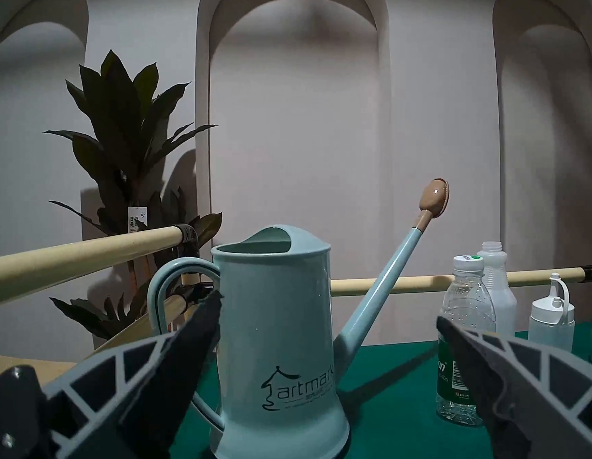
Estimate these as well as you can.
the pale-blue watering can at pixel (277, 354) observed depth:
27.2 cm.
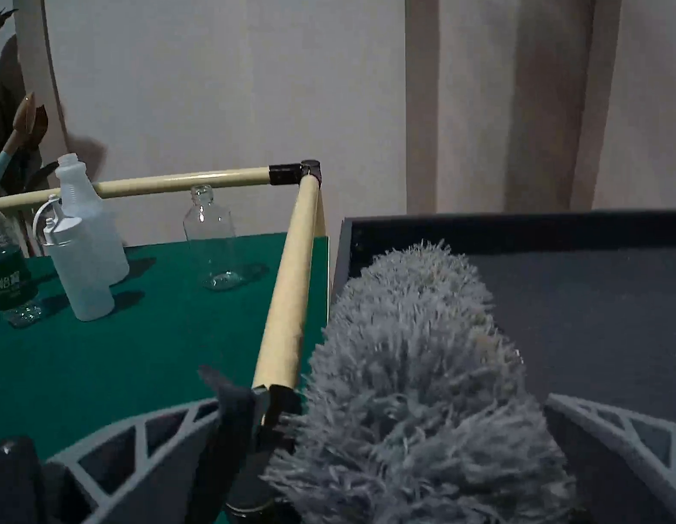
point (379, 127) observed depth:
146.3 cm.
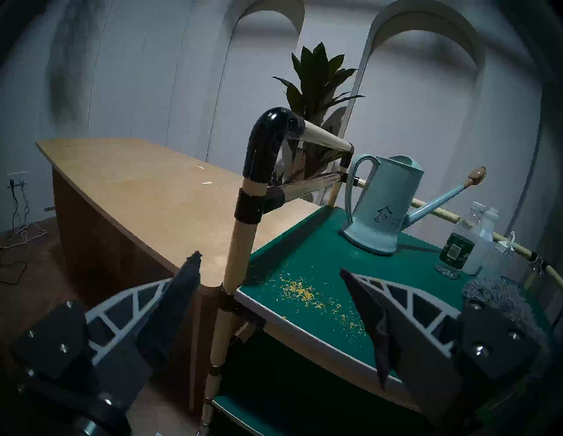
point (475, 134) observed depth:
117.1 cm.
